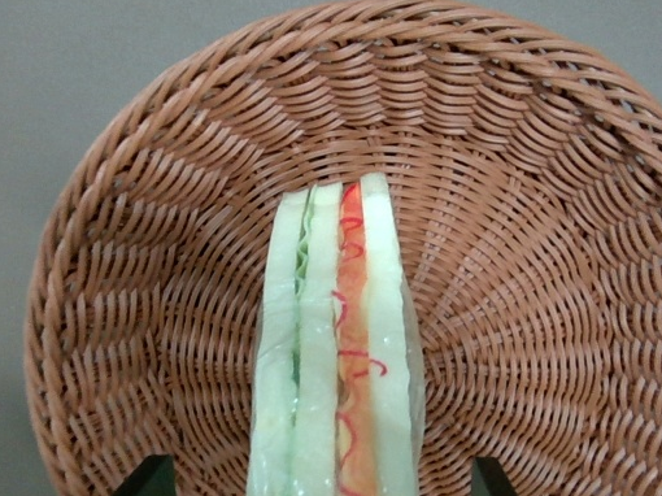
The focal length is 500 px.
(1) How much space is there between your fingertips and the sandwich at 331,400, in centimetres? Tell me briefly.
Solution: The distance separating the sandwich at 331,400 from the fingertips is 2.5cm.
